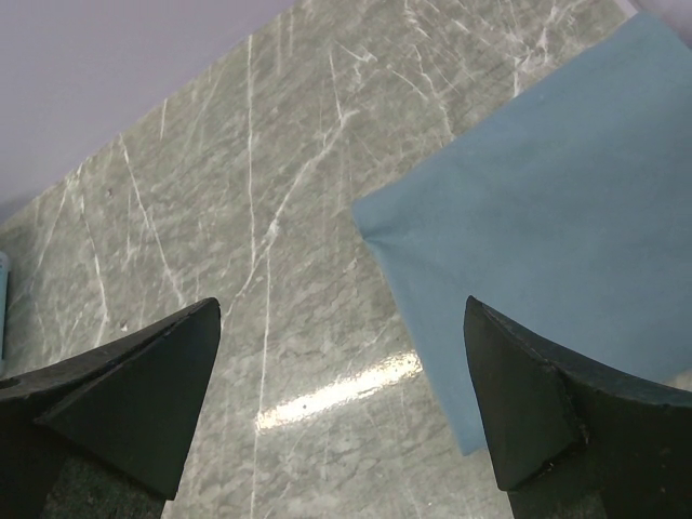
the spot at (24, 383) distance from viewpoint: 0.076 m.
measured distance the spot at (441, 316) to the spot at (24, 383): 0.272 m.
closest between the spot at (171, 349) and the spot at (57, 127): The spot at (171, 349).
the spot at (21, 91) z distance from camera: 0.513 m.
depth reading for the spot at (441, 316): 0.317 m.
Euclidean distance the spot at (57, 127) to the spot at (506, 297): 0.613 m.
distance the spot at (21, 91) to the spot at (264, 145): 0.314 m.
